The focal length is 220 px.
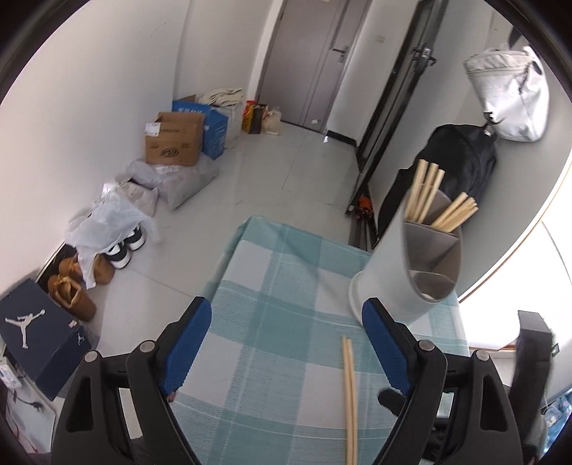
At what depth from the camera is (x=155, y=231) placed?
695 millimetres

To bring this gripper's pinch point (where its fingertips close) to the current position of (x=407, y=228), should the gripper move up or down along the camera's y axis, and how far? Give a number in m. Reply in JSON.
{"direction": "up", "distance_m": 0.052}

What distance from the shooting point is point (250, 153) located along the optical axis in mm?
1407

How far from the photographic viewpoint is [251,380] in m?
0.188

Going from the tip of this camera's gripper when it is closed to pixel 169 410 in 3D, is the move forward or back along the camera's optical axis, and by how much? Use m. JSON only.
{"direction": "back", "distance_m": 0.086}

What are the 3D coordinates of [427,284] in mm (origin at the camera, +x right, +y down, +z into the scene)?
(157, 44, 205)

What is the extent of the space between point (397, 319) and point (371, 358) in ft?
0.198

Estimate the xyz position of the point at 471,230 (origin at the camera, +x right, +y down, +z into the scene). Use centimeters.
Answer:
(48.1, -3.8, 42.0)

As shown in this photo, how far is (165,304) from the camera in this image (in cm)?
60.4

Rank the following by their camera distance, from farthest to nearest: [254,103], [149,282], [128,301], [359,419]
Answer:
[254,103] → [149,282] → [128,301] → [359,419]

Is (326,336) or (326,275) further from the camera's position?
(326,275)

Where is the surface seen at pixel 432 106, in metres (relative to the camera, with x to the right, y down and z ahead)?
(0.680, -0.643, 0.698)

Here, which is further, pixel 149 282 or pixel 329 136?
pixel 329 136

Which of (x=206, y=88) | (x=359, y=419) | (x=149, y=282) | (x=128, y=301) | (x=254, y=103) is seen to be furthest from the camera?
(x=254, y=103)

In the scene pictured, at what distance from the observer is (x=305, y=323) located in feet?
0.819

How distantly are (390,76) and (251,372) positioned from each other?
2.249 m

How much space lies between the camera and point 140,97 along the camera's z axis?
64.2 centimetres

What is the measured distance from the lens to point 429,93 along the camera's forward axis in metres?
0.716

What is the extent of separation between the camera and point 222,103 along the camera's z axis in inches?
41.81

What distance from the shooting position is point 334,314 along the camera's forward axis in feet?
0.882

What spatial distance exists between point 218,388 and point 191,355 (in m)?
0.132

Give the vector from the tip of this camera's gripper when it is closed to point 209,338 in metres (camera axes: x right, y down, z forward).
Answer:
(-0.079, 0.062, 0.075)

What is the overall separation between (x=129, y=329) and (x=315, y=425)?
0.608m

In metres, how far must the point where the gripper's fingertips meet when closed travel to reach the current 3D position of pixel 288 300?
0.139

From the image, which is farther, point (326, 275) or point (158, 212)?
point (158, 212)

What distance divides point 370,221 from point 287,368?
1.036 meters

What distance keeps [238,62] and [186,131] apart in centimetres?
122.2
